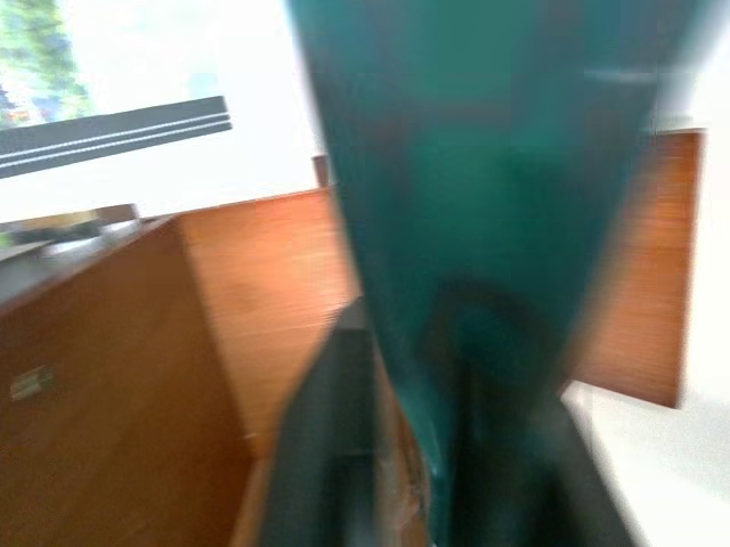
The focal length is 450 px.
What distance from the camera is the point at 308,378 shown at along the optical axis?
0.071m

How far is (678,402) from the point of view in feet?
0.860

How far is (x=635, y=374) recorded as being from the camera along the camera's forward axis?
272mm
